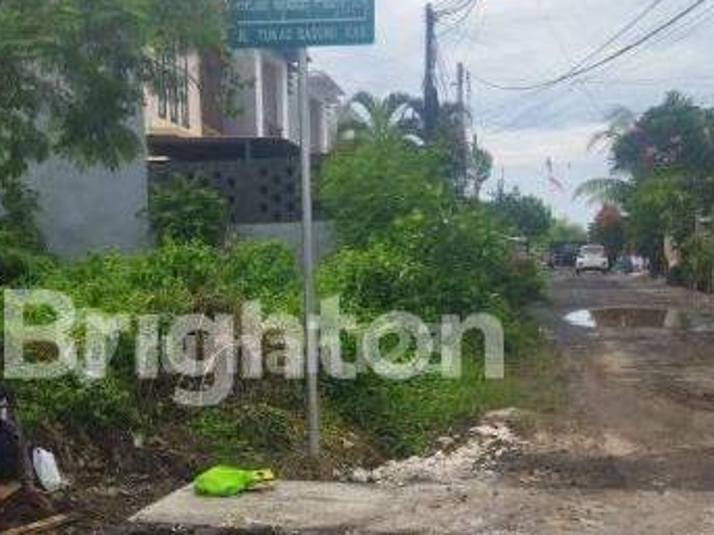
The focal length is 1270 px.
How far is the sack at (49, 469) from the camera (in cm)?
790.6
